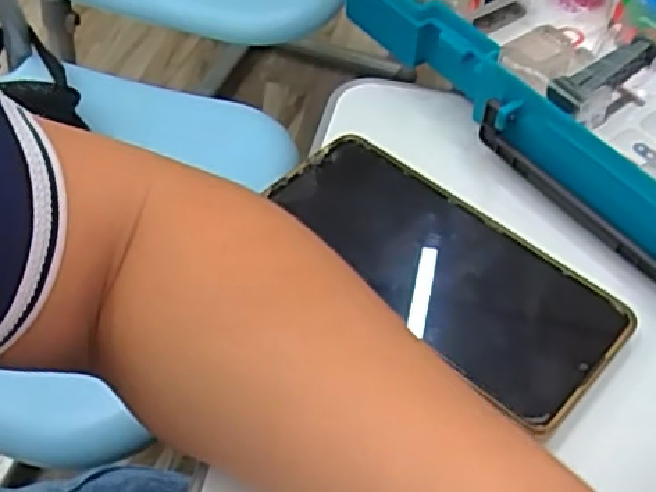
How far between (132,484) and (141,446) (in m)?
0.138

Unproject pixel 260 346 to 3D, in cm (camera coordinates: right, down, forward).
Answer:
(-2.0, 3.0, 22.8)

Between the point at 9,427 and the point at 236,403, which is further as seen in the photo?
the point at 9,427

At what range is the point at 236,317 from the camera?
237mm

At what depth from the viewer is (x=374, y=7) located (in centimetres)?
40.2

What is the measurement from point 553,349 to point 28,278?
19.1 cm

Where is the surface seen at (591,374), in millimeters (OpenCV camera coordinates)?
(100, 49, 290)

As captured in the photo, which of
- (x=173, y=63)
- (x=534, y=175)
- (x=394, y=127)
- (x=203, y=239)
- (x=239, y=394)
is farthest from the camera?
(x=173, y=63)

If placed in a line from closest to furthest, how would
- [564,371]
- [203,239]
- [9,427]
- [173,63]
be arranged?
[203,239]
[564,371]
[9,427]
[173,63]

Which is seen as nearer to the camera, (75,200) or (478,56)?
(75,200)

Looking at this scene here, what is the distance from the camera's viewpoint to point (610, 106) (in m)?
0.382

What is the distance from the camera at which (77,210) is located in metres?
0.269

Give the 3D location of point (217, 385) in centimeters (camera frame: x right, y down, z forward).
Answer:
(-3.4, 4.3, 24.1)

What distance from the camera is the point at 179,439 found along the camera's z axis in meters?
0.270

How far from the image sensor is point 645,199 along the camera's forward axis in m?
0.315

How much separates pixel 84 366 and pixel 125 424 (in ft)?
1.031

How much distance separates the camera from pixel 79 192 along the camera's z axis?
0.273 metres

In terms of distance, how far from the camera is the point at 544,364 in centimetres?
29.4

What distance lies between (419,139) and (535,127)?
7.1 centimetres

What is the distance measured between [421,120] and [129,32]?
3.634 ft

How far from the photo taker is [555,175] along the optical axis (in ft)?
1.142

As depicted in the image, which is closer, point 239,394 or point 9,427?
point 239,394

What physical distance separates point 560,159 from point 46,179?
0.215 m
